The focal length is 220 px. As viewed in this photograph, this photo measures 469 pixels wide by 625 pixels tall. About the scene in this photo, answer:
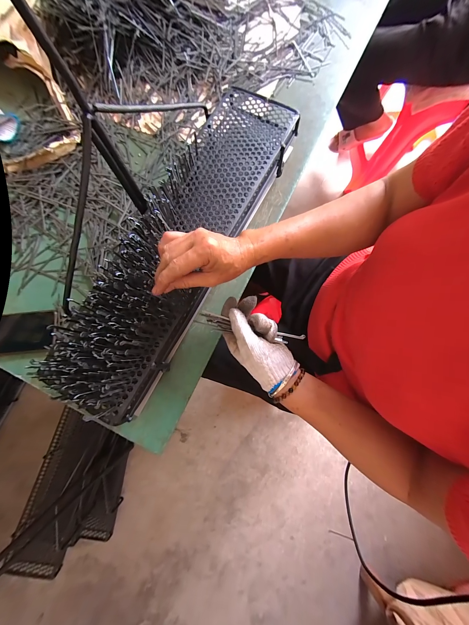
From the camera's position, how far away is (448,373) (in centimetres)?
18.0

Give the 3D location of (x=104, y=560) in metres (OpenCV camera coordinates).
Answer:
(-0.511, 0.976, 0.861)

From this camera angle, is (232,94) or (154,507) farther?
(154,507)

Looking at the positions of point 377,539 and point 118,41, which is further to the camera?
point 377,539

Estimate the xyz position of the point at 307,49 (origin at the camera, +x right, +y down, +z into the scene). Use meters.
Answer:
(0.181, -0.656, 0.547)

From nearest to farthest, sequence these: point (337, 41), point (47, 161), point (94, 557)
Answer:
point (47, 161)
point (337, 41)
point (94, 557)

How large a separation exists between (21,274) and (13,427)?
2.948ft

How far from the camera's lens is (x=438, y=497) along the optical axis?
0.234 metres

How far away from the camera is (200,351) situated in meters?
0.407

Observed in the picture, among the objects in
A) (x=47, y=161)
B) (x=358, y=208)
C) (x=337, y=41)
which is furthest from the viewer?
(x=337, y=41)

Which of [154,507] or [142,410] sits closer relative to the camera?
[142,410]

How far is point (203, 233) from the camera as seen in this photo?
0.247 m

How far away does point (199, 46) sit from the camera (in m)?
0.520

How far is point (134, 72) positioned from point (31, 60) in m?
0.216

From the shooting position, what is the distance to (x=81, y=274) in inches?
17.10

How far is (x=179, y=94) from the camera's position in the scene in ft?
1.686

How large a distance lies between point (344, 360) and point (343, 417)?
0.073 metres

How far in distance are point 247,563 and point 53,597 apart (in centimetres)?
76.4

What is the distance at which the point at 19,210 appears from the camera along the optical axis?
461 millimetres

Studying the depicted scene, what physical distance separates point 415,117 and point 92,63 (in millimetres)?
1030

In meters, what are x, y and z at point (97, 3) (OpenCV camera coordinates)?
(-0.285, -0.644, 0.457)

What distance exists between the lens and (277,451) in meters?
0.919

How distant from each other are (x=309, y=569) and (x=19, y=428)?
1341 mm
